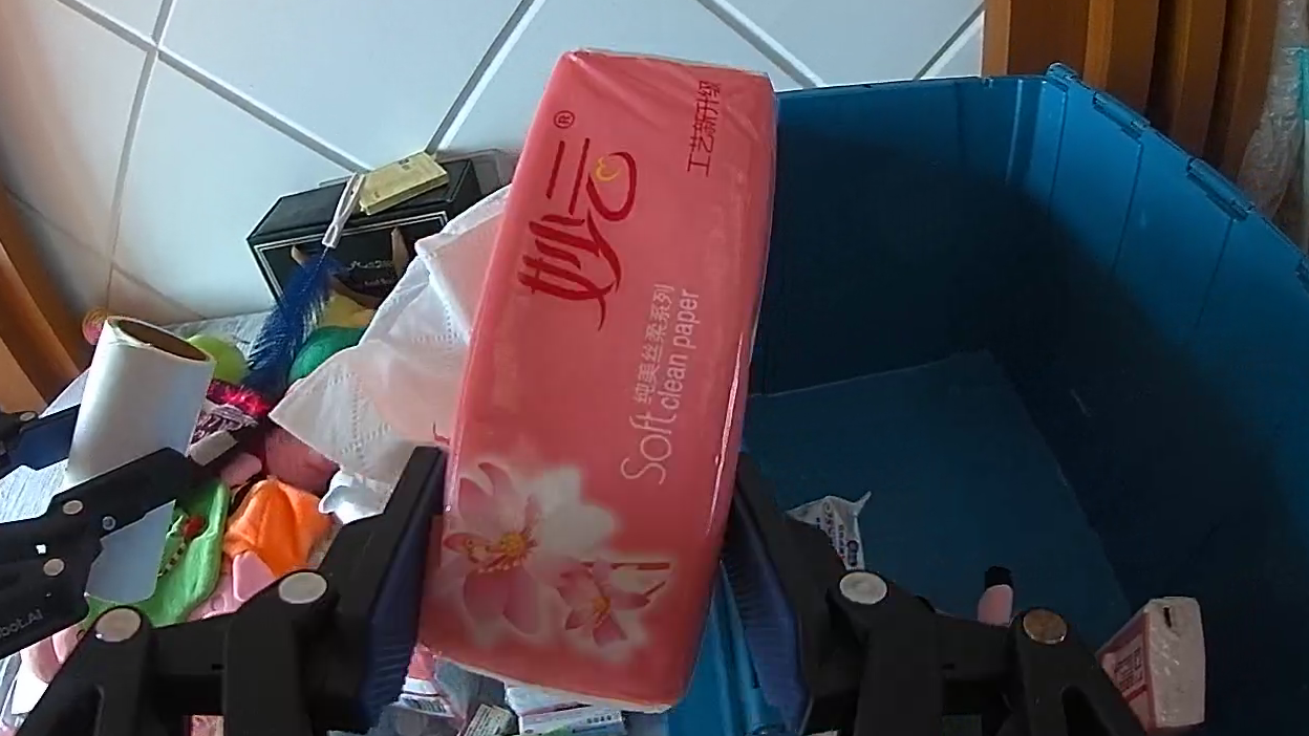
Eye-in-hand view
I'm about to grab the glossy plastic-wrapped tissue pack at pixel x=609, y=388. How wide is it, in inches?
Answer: Approximately 1.8 inches.
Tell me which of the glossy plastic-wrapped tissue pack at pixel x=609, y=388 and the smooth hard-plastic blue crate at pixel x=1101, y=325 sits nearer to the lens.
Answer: the glossy plastic-wrapped tissue pack
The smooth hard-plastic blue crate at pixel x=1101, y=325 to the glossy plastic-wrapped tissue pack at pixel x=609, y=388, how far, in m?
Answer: Best guess: 0.526 metres.
